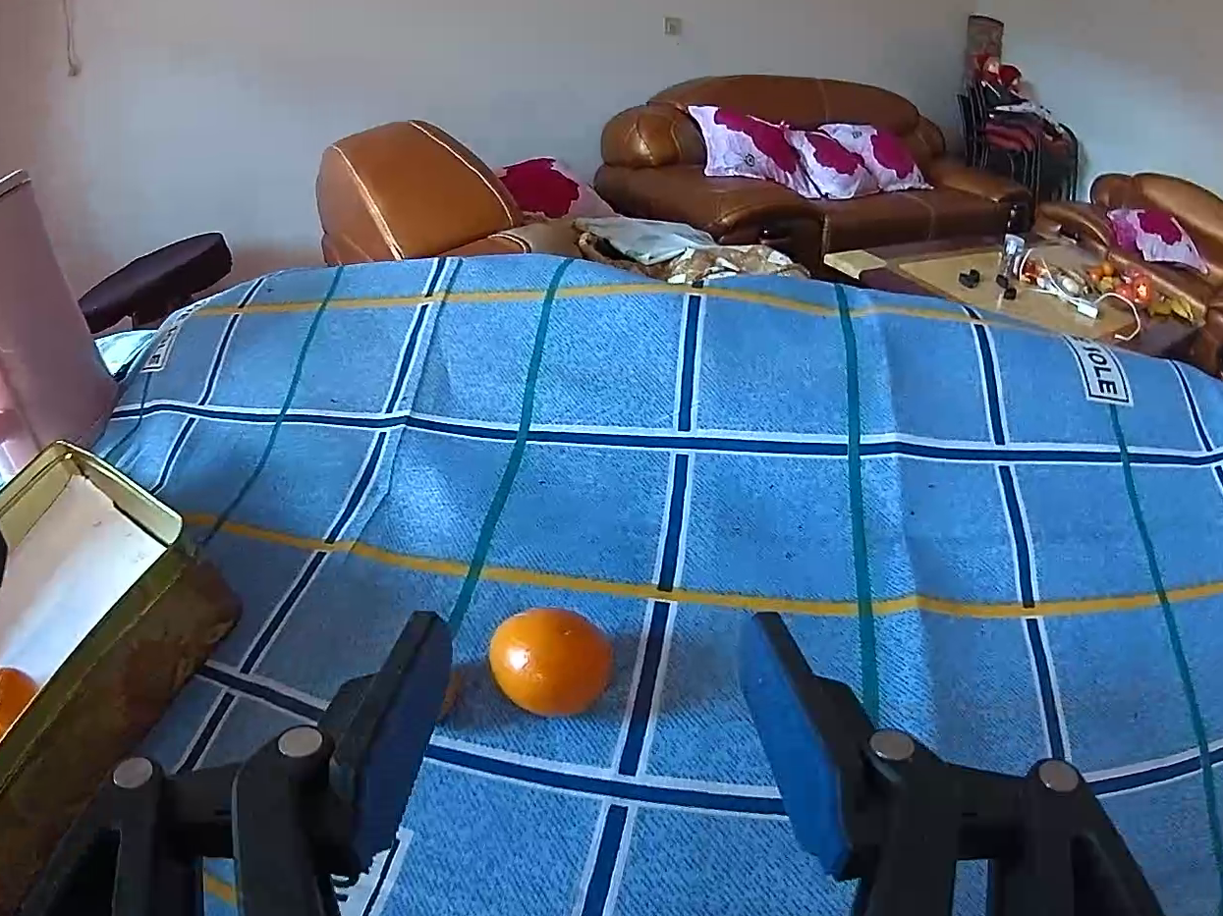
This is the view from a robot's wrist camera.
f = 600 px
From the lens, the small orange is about 7.0 in away.
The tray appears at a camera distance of 6.2 in.
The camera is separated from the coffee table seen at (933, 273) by 51.6 in.
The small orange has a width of 1.6 in.
